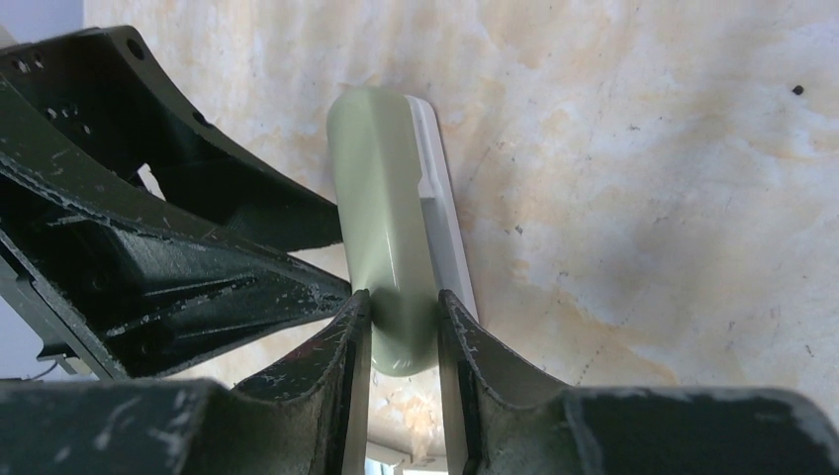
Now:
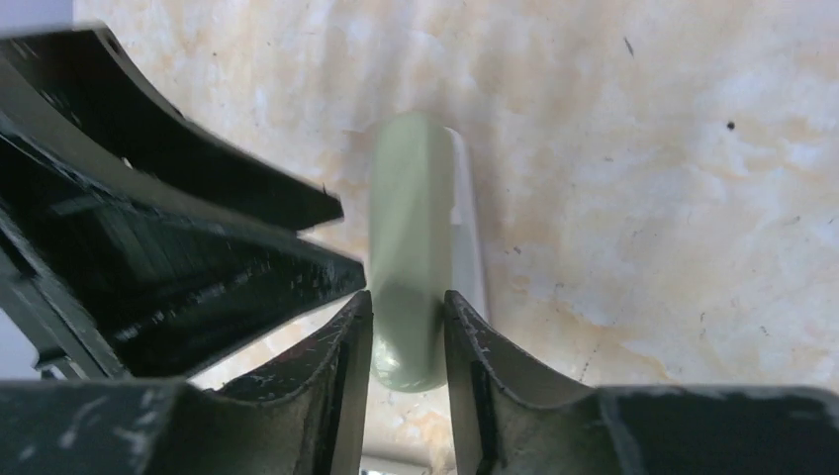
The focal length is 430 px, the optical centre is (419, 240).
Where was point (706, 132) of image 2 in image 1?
[764, 97]
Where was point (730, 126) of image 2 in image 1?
[797, 90]
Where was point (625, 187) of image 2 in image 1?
[652, 163]
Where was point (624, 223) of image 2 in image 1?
[647, 206]
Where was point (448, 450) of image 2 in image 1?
[430, 440]
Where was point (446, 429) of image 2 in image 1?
[429, 419]
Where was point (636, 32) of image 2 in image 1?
out of view
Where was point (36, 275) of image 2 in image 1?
moved
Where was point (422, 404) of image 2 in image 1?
[407, 388]
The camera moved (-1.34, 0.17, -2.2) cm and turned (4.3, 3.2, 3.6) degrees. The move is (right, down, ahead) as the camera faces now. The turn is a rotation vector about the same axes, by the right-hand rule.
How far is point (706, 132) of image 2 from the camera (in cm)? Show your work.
Match in image 1: (764, 97)
Lens distortion: small
With the camera's turn undone = (764, 97) rotated by (-4.3, -3.2, -3.6) degrees = (711, 118)
Shift in y = 118 - 132 = -14 px
Pixels from centre = 118 - 240 = -122 px
Depth = (focal length * move down - pixels from centre * move ahead) / shift = (430 * 0.17 - (-122) * (-2.2)) / (-14) = (73.1 - 268.4) / (-14) = -195.3 / (-14) = 14.0 cm
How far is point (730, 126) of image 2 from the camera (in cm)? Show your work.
Match in image 1: (797, 90)
Lens distortion: small
With the camera's turn undone = (797, 90) rotated by (-4.3, -3.2, -3.6) degrees = (740, 110)
Shift in y = 110 - 126 = -16 px
Pixels from centre = 110 - 240 = -130 px
Depth = (focal length * move down - pixels from centre * move ahead) / shift = (430 * 0.17 - (-130) * (-2.2)) / (-16) = (73.1 - 286) / (-16) = -212.9 / (-16) = 13.3 cm
